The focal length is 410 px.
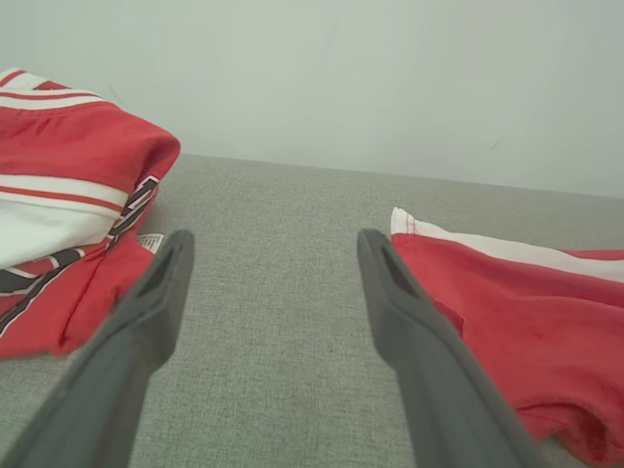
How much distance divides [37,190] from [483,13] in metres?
0.576

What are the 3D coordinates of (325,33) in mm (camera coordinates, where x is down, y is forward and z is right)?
(-277, 558, 19)

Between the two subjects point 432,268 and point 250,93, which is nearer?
point 432,268

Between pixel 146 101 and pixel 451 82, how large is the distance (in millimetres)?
453

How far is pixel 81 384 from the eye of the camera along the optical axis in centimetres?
6.1

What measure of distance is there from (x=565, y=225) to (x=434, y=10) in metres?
0.333

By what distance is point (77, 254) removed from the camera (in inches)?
8.90

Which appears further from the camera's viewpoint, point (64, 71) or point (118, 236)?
point (64, 71)

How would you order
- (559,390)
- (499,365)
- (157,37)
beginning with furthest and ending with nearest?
(157,37)
(499,365)
(559,390)

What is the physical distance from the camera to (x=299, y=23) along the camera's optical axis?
1.811 feet

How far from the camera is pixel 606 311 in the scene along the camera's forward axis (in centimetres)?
24.7

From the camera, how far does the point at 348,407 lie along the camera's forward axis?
208mm

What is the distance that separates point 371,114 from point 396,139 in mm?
54

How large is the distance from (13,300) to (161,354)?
0.186 meters

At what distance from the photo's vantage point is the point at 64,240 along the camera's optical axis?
0.695 feet

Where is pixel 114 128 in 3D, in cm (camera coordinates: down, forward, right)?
(-6.8, 24.6, -12.5)

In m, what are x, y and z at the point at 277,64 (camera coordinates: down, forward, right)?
(-0.244, 0.578, -0.049)

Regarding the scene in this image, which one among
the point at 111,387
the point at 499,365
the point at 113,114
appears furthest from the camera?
the point at 113,114

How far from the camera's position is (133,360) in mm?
70

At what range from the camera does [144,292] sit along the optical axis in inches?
3.17

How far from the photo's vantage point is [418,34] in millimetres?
561

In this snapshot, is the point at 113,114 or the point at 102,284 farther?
the point at 113,114

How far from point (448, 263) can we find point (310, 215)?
0.401 ft
